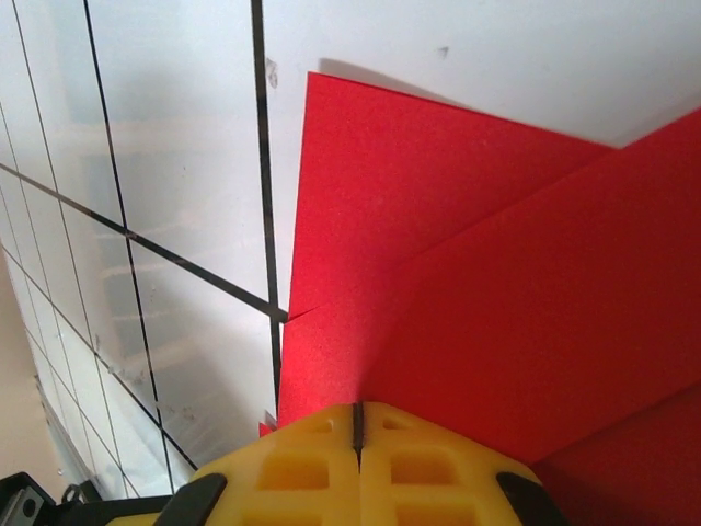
(1) Checking: how far is pixel (292, 146) from my camera right now? Reply in plain English.
Solution: Looking through the camera, pixel (292, 146) is about 90 mm away.
(2) Distance of pixel (124, 422) from the lens? Reply in plain English.
Solution: The distance from the camera to pixel (124, 422) is 268 mm.
(3) Please determine whether pixel (185, 42) is closer to the camera than pixel (174, 455). Answer yes or no.
Solution: Yes.
(4) how far away is pixel (302, 230) from the camera in this shot
Reply in plain English.
Solution: The distance from the camera to pixel (302, 230) comes out to 93 mm.
(5) I wonder if pixel (347, 283) is further away from the camera than pixel (172, 155). Answer yes or no.
Solution: No.
(6) Not the pixel distance, the real one: how far is pixel (124, 422) from pixel (172, 155)? Reply in plain English.
Solution: Going straight from pixel (124, 422) to pixel (172, 155) covers 210 mm.
